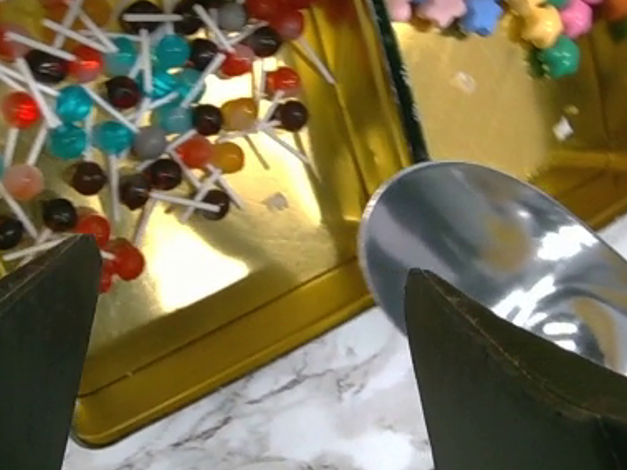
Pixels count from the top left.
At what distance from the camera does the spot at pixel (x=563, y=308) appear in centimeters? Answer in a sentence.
It's about 18.9 centimeters away.
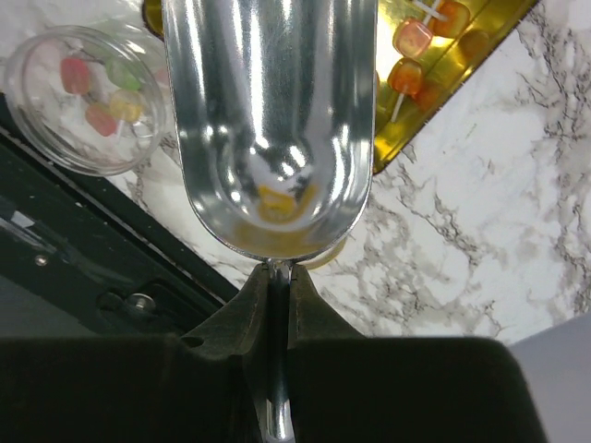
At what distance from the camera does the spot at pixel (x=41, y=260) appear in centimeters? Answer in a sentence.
It's about 33.4 centimeters away.
